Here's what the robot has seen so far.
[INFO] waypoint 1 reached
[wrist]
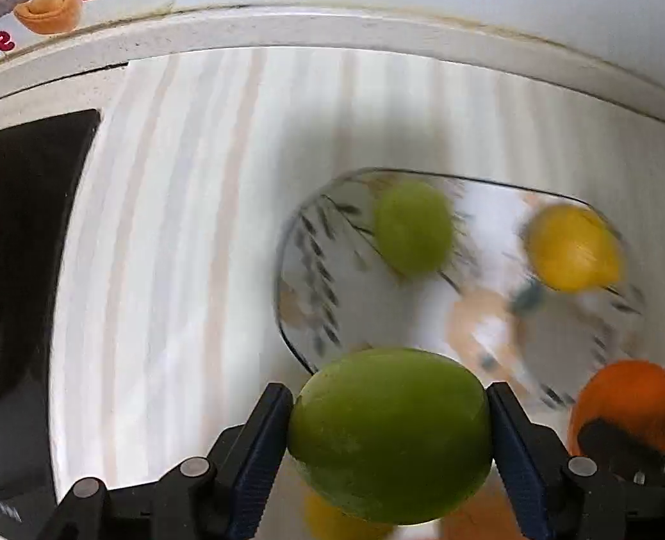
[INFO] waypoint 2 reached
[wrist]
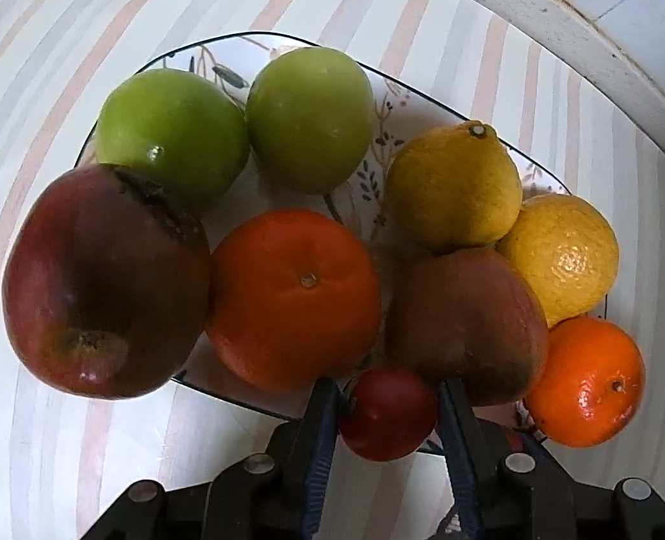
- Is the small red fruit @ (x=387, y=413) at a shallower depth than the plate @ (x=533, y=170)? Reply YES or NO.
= YES
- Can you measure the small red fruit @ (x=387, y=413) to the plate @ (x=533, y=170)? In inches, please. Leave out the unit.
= 6.3
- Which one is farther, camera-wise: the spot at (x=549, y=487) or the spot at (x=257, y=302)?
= spot at (x=257, y=302)
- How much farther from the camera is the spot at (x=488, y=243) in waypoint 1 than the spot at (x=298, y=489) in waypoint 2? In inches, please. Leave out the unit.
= 7.9
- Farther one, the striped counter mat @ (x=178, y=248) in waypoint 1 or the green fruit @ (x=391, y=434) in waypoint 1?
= striped counter mat
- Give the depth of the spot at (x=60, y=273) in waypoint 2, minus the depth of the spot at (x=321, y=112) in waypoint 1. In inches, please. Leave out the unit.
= -9.0
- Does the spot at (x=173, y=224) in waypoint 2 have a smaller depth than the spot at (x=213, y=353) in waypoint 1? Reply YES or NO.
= YES
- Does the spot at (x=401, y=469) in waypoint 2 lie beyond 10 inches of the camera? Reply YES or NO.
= NO
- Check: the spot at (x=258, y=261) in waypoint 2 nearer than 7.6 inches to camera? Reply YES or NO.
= YES
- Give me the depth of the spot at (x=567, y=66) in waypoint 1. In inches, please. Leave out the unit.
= 11.7
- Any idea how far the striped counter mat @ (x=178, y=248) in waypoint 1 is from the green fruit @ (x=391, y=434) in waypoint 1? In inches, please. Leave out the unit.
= 9.1
